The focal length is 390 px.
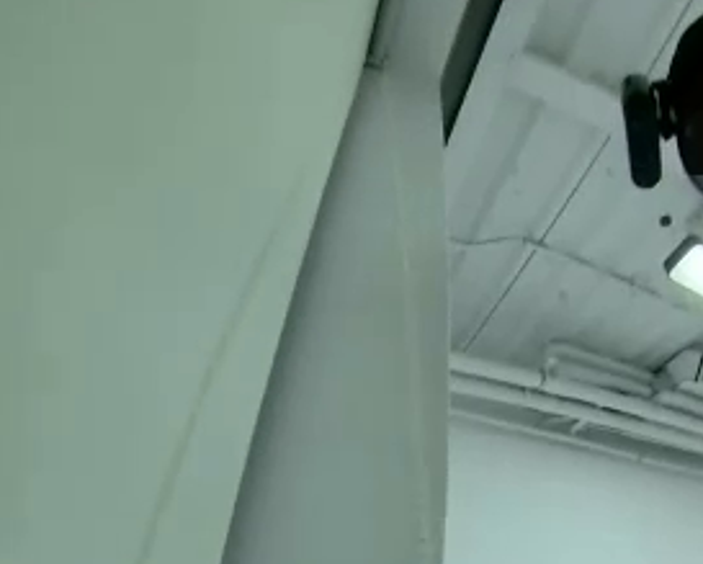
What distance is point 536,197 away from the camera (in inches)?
62.63

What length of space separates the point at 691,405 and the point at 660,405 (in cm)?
23.3

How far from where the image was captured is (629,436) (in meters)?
2.045

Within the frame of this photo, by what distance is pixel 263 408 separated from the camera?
0.301m

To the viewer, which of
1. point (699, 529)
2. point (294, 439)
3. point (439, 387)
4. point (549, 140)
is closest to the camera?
point (294, 439)

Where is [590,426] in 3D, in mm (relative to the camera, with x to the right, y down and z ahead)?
(1506, 829, 2055)

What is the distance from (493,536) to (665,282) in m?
1.601

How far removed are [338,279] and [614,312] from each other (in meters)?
2.018

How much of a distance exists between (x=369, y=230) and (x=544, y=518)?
211.5cm

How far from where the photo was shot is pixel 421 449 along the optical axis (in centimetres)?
29.7

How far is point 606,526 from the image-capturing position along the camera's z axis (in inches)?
68.16

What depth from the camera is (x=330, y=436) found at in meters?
0.291

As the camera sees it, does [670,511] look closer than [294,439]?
No

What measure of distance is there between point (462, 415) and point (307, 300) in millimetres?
1942

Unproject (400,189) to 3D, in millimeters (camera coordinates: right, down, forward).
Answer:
(71, -138, 585)

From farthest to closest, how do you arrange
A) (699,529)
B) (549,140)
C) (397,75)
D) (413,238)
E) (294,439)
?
(699,529) → (549,140) → (397,75) → (413,238) → (294,439)

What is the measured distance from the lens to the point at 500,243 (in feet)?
5.786

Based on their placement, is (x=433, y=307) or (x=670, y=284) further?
(x=670, y=284)

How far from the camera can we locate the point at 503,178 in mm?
1575

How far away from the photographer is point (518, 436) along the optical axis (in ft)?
6.722

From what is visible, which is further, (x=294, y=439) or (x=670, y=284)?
(x=670, y=284)

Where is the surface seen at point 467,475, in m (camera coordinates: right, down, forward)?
(0.633, 1.018, 1.849)

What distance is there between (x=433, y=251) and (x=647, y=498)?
2.673m
